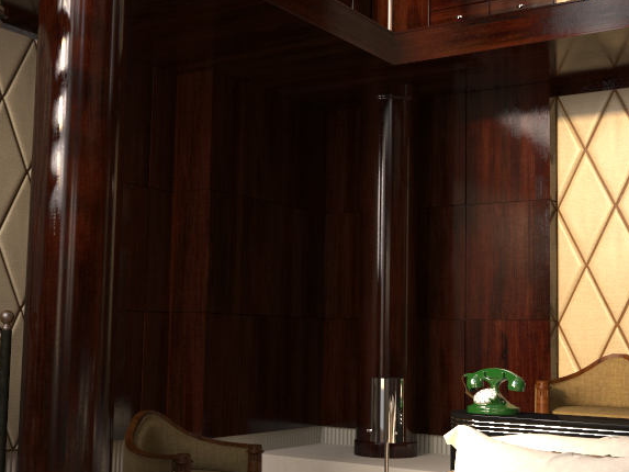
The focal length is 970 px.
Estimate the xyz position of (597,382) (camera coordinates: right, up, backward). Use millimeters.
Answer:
(1346, -697, -4646)

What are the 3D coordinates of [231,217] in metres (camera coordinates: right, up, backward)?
(-0.42, 0.09, -4.92)

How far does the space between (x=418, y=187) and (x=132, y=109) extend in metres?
1.63

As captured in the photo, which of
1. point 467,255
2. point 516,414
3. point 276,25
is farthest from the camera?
point 467,255

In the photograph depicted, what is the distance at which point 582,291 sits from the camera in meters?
4.89

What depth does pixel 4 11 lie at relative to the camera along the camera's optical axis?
2.90 metres

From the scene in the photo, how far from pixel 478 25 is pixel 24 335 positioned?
8.31 ft

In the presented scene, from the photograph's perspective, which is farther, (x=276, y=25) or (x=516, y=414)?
(x=276, y=25)

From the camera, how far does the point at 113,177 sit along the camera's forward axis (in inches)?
129

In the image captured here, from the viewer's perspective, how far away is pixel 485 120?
5.17 m

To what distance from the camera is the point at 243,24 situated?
418cm

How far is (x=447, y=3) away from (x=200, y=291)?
220 cm

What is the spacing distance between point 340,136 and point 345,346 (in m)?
1.21

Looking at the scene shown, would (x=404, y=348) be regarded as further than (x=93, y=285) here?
Yes

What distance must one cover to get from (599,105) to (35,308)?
10.1 feet

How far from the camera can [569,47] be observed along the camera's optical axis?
443cm

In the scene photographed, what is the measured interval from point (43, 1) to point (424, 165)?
2.58 m

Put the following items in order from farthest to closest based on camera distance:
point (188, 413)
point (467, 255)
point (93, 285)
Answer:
1. point (467, 255)
2. point (188, 413)
3. point (93, 285)

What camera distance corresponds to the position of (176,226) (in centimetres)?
490

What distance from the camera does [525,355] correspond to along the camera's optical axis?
4.92 meters

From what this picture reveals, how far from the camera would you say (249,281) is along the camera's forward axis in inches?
198

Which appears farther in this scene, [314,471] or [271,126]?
[271,126]

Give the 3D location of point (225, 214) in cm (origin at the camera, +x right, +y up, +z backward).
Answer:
(-45, 11, -489)
